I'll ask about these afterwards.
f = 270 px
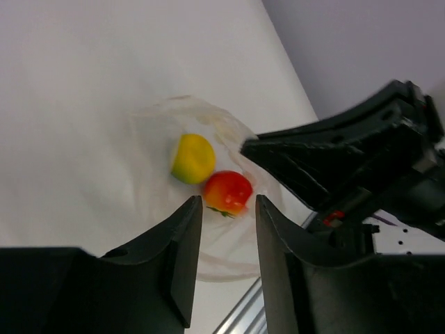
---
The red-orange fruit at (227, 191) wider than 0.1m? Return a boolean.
False
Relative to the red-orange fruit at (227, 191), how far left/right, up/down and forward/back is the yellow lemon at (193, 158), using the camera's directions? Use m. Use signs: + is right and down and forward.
(-0.048, -0.049, -0.021)
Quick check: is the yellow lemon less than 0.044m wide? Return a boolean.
False
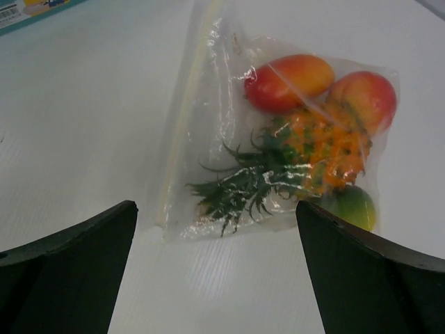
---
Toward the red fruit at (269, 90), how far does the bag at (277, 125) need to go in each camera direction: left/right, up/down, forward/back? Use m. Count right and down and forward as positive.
(-0.009, -0.036, -0.006)
